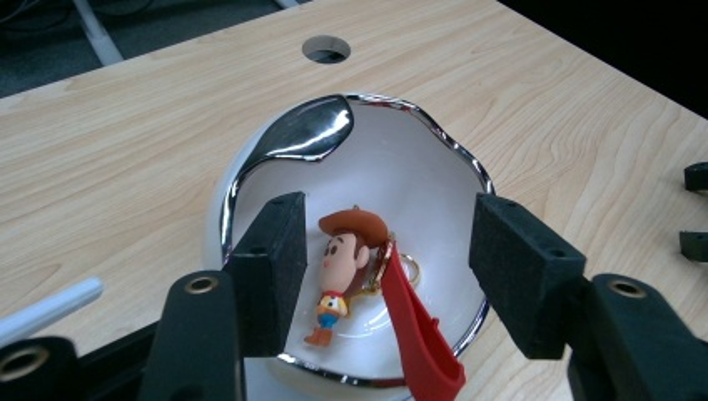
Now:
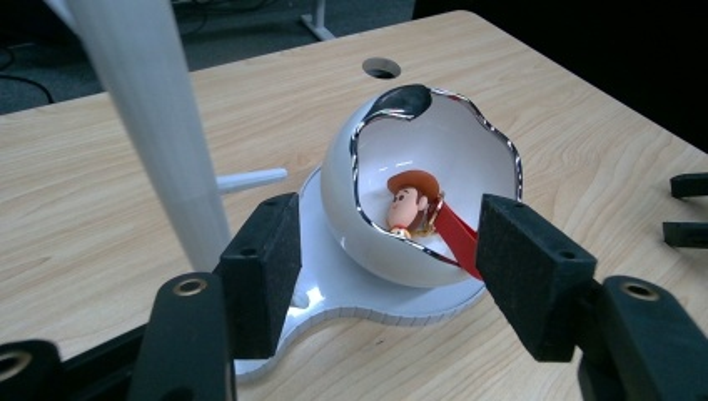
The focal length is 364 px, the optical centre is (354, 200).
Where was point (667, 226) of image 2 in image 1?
[685, 236]
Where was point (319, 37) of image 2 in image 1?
[280, 5]
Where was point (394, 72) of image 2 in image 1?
[344, 52]
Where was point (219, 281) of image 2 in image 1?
on the gripper
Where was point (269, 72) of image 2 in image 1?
[182, 67]
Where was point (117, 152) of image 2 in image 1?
out of view
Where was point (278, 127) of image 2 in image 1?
[189, 144]
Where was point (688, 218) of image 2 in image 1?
[705, 218]
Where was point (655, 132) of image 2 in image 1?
[660, 105]
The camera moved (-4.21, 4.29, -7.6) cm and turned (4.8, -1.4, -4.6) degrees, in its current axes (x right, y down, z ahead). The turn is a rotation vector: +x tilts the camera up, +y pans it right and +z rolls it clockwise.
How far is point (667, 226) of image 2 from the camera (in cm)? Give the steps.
In image 1: (685, 236)
Lens distortion: small
Corrected for the turn = (685, 236) rotated by (-4.8, 1.4, 4.6) degrees = (701, 296)
Disparity in y = 296 - 226 = 70 px
Pixels from centre = 296 - 200 = 96 px
Depth = (focal length · move down - pixels from centre · move ahead) / disparity = (364 · 4.29 - 96 · (-7.6)) / 70 = (1561.56 - (-729.6)) / 70 = 2291.16 / 70 = 32.7 cm
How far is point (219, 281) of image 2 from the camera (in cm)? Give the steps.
In image 1: it moves with the camera, so can't triangulate
Estimated depth ≈ 6.8 cm
